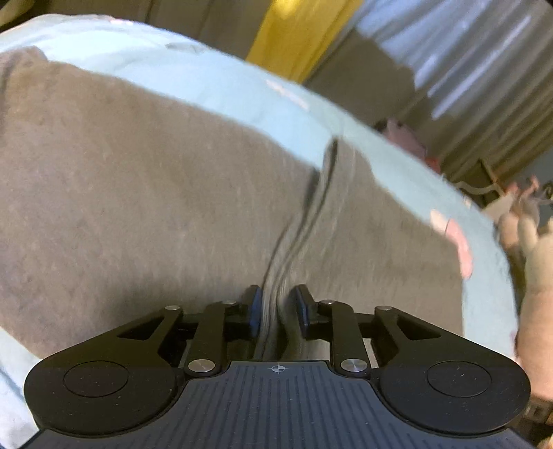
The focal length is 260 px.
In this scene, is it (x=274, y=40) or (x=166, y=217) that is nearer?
(x=166, y=217)

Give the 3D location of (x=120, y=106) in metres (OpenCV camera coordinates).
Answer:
(-0.119, -0.094, 0.155)

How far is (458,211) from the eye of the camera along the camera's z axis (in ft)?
1.625

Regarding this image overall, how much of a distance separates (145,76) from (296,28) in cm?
81.1

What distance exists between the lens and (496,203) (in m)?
0.923

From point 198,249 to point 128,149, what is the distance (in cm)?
8.4

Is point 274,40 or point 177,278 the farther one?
point 274,40

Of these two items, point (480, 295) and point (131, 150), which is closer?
point (131, 150)

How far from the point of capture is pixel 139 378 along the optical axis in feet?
0.168

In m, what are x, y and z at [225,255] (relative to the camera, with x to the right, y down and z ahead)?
(-0.031, 0.015, 0.152)

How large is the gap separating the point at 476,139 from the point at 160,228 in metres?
1.532

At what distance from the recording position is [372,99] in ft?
3.372

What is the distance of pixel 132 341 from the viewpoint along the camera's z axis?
66 millimetres

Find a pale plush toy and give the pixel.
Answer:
(532, 276)

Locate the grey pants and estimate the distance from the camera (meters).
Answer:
[138,207], 0.137 meters

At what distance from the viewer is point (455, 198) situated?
1.735ft

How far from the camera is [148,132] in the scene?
0.158 meters

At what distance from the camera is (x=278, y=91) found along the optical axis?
37.6cm

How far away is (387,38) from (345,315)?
1149 millimetres
